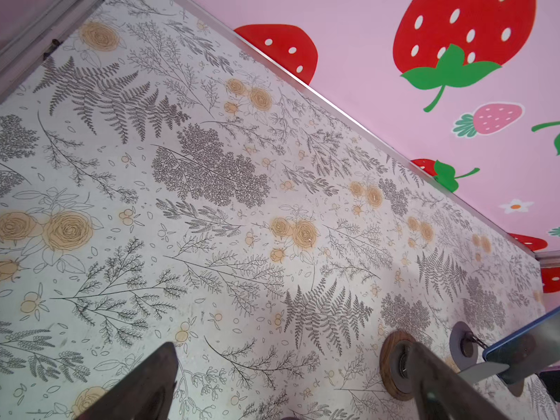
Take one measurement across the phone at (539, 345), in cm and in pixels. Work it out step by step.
True size ≈ 7.4 cm
Opposite edges: (528, 325), (550, 364)
Apparent size = √((550 - 528)² + (364 - 325)²) = 45 px
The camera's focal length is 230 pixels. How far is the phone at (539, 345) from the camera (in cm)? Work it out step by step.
Depth = focal length × true size / apparent size = 230 × 7.4 / 45 = 37.8 cm
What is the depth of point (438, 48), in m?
0.358
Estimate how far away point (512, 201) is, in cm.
56.9
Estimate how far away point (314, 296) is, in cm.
35.0
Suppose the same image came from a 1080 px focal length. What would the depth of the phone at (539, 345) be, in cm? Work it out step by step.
Depth = focal length × true size / apparent size = 1080 × 7.4 / 45 = 177.6 cm
